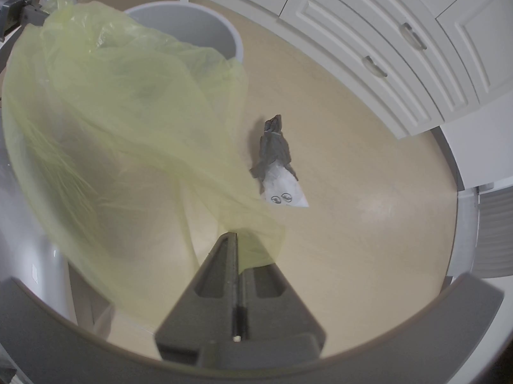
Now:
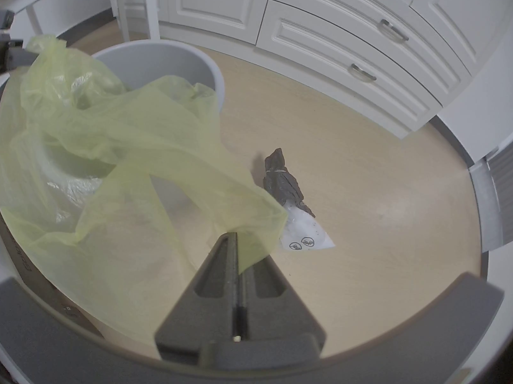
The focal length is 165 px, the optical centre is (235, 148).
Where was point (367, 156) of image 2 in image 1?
[360, 143]
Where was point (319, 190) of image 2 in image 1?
[307, 160]
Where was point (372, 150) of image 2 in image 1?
[366, 140]
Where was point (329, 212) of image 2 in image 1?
[311, 181]
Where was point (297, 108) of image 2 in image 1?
[306, 84]
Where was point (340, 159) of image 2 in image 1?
[333, 139]
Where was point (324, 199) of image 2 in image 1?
[310, 169]
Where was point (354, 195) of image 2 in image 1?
[338, 174]
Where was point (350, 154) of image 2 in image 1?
[344, 137]
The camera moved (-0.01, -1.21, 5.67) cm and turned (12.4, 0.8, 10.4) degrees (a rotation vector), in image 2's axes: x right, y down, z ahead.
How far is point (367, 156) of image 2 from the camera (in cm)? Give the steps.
Same point in image 1: (360, 143)
Lens distortion: too large to triangulate
Depth ≈ 49.0 cm
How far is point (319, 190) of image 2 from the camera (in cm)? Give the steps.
Same point in image 1: (307, 160)
Lens distortion: too large to triangulate
Depth ≈ 39.3 cm
